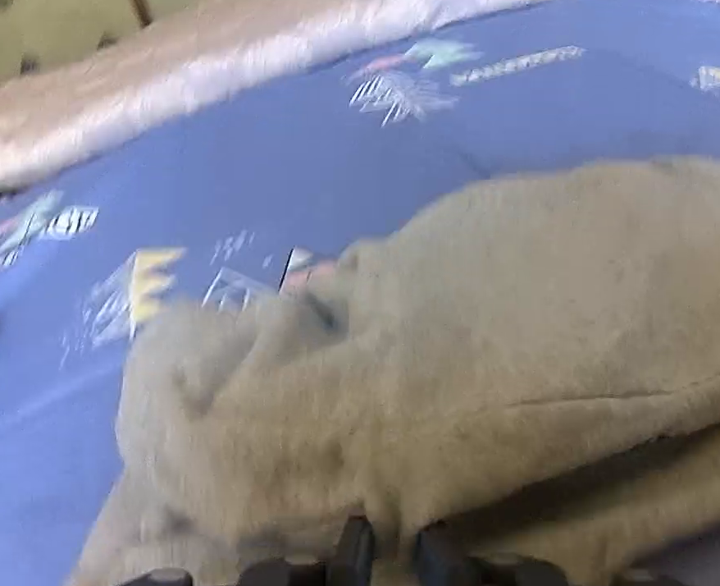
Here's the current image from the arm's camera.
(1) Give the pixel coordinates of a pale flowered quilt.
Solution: not in this picture
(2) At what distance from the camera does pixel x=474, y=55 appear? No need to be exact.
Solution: approximately 31 inches
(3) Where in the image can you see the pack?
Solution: can't see any pack
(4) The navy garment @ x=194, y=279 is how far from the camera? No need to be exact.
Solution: not found
